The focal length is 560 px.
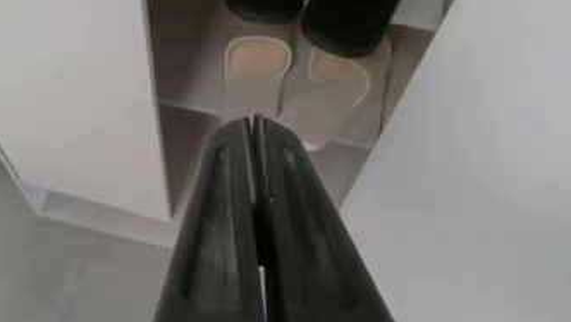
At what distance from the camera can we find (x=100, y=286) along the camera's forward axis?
1.073 m

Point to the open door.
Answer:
[559, 154]

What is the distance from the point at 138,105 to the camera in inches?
24.47

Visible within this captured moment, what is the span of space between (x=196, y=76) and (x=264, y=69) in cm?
10.2

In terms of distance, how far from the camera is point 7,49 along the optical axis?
0.573 meters

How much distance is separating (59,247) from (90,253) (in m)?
0.067

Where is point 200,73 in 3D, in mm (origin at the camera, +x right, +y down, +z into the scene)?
(-131, -133, 845)

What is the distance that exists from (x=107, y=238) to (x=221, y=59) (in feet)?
1.575

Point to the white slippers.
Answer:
(327, 97)

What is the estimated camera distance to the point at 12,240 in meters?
1.098

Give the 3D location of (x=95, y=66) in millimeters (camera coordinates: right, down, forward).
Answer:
(-201, -100, 574)

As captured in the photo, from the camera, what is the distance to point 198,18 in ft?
2.864

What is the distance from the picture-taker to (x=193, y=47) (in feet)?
2.820

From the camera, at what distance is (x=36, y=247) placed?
3.592 ft

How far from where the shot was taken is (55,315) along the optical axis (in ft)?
3.422

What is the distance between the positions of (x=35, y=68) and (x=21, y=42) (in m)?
0.042
